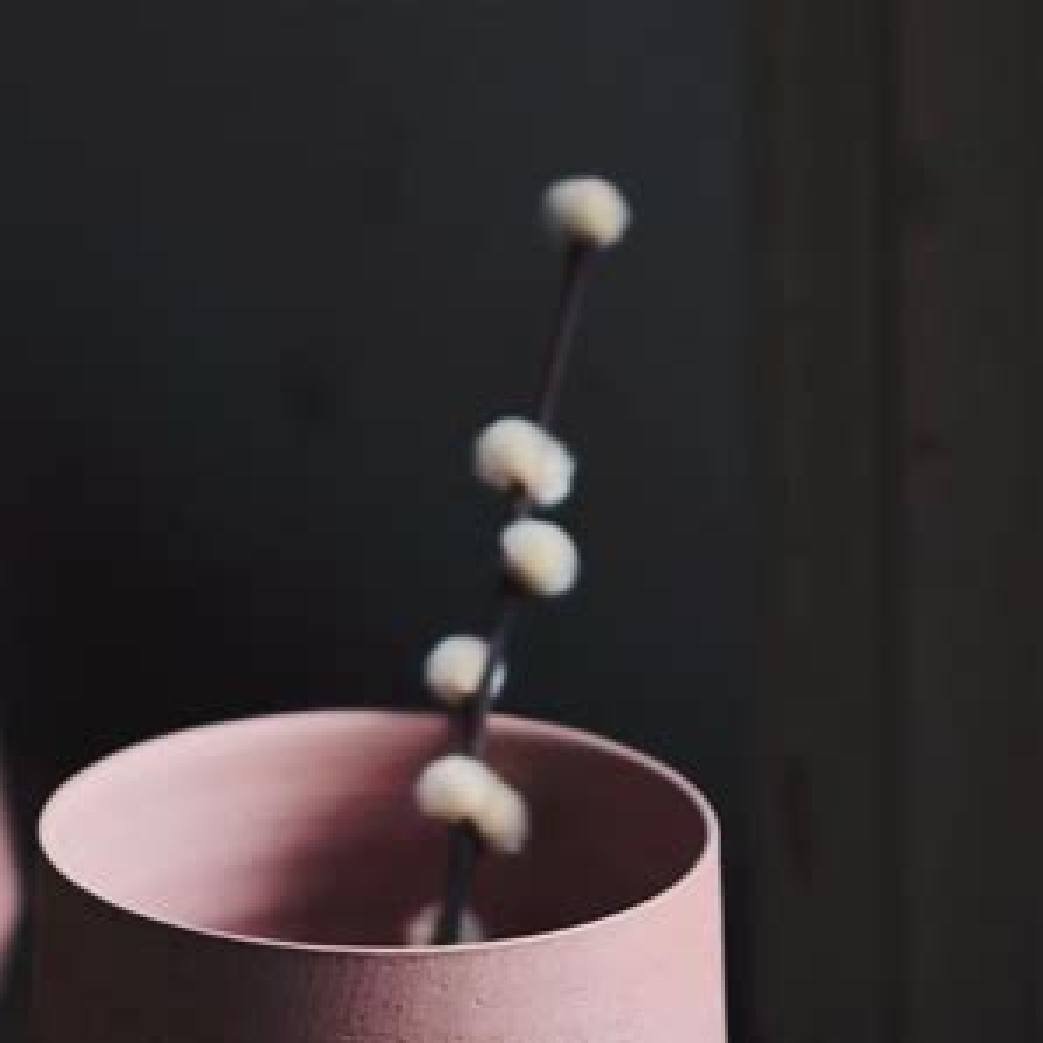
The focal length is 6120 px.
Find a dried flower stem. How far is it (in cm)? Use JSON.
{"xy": [505, 603], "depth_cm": 90.9}
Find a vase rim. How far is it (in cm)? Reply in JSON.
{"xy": [372, 722], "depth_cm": 95.4}
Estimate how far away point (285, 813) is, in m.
0.958
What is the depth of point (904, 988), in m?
1.038
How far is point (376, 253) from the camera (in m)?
1.219
